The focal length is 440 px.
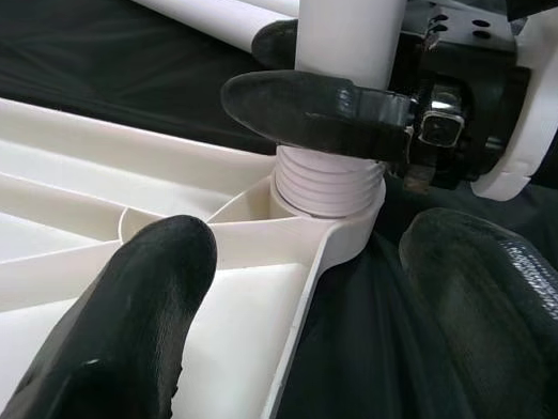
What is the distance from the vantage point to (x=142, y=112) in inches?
11.55

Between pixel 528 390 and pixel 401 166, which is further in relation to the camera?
pixel 401 166

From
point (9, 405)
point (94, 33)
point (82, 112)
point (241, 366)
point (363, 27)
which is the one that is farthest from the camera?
point (94, 33)

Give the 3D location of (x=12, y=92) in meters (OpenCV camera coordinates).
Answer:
(-0.190, -0.083, 0.304)

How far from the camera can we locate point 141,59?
34.7 centimetres

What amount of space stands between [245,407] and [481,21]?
156mm

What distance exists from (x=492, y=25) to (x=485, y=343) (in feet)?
0.379

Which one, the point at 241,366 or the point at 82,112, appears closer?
the point at 241,366

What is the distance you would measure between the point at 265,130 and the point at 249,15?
8.57 inches

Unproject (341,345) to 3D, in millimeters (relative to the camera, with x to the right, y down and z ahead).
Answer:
(25, 55, 175)

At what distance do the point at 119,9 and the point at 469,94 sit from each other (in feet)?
1.251

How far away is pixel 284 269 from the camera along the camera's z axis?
0.194 m

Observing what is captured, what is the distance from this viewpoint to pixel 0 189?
0.678 feet

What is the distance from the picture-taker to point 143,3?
388 millimetres

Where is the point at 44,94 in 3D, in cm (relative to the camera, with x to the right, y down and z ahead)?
(-16.7, -8.2, 30.5)

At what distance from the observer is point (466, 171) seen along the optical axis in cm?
14.6

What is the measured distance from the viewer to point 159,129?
0.278 metres

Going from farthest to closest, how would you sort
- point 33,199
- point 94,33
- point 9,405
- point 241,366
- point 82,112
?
1. point 94,33
2. point 82,112
3. point 33,199
4. point 241,366
5. point 9,405

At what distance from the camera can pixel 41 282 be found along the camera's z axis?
172 mm

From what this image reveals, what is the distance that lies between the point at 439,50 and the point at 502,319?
93 mm

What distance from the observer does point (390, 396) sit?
16.4cm

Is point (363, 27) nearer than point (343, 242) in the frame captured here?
Yes

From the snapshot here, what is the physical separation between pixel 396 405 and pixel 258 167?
0.120 metres
